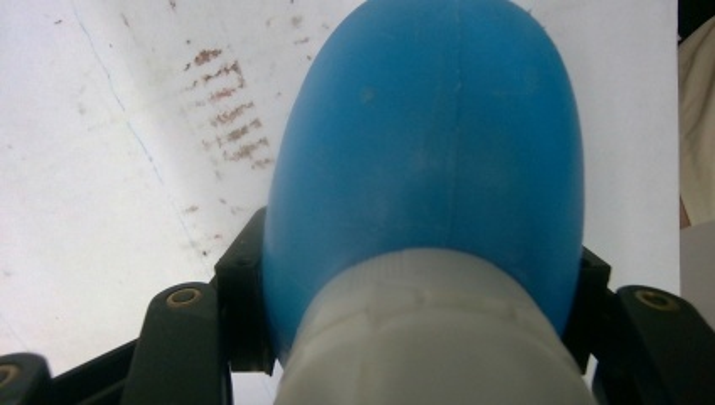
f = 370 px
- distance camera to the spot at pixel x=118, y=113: 8.5 in
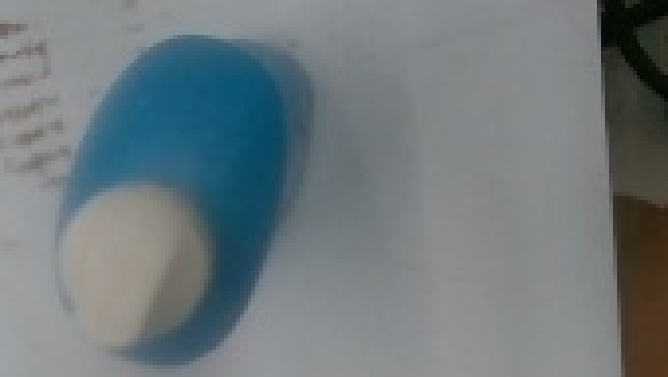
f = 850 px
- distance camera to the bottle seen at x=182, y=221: 7.2 in
